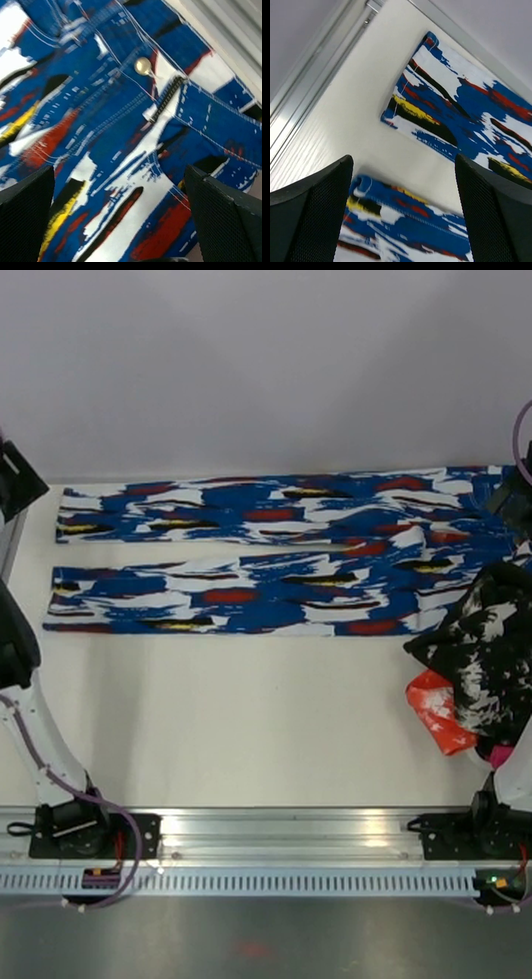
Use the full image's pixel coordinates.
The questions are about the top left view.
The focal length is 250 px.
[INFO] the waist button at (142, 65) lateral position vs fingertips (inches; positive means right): 1.0
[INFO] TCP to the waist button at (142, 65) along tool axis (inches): 5.4
